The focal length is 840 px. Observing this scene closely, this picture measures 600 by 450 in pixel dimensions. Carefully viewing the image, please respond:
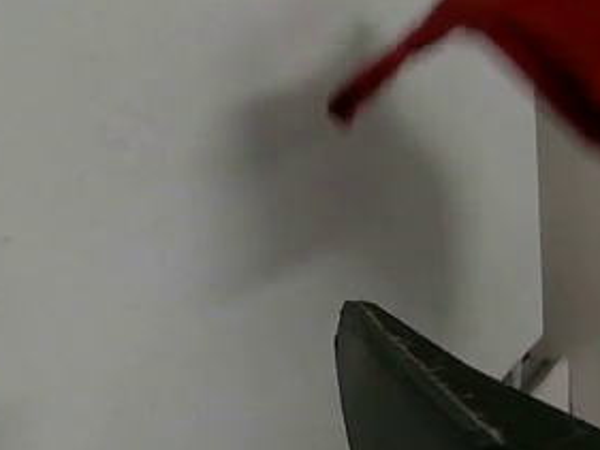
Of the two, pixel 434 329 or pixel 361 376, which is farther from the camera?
pixel 434 329

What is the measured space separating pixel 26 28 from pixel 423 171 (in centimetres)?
31.9

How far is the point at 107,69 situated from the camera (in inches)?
10.13

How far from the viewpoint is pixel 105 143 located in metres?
0.258

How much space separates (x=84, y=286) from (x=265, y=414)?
12.7 cm

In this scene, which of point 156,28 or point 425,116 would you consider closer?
point 156,28

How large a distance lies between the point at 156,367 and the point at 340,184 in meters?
0.157

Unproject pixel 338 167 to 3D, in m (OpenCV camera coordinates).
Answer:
(0.017, -0.027, 0.407)

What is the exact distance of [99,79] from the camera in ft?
0.834

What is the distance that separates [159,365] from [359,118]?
191mm

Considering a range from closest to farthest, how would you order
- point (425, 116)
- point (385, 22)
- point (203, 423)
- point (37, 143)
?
point (37, 143) → point (203, 423) → point (385, 22) → point (425, 116)

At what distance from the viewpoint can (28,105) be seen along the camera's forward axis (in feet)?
0.745

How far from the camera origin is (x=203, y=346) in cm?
30.7

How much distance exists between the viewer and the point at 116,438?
0.867 feet

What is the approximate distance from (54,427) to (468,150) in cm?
40.4

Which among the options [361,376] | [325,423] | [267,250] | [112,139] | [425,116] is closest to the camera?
[361,376]

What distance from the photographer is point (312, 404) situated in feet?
1.271

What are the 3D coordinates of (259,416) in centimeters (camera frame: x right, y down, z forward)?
(-1.7, 7.8, 34.4)

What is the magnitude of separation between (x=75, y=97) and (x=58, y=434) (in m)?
0.101

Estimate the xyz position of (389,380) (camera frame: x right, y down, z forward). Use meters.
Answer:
(0.012, 0.021, 0.118)

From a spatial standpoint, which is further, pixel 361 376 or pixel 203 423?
pixel 203 423

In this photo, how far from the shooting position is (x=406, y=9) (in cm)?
48.2

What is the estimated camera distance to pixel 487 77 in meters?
0.616
